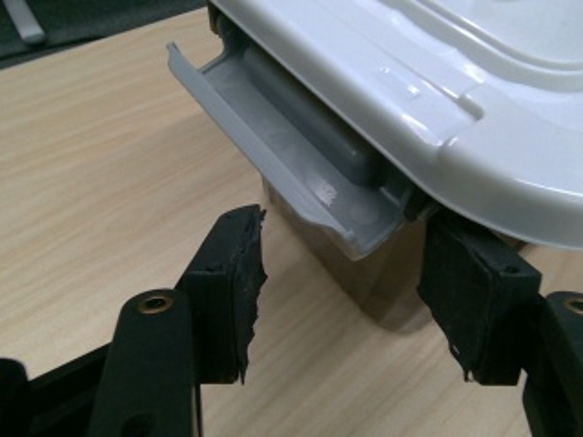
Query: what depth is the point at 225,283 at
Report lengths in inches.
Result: Somewhere near 2.9 inches.
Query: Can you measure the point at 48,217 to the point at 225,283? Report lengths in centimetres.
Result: roughly 19.0 centimetres
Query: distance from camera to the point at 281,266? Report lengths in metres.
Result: Around 0.208 metres.
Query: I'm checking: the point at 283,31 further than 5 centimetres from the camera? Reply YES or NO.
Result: YES
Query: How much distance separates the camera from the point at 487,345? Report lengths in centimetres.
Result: 7.4 centimetres.
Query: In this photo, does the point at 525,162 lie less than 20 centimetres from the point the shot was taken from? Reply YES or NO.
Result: YES
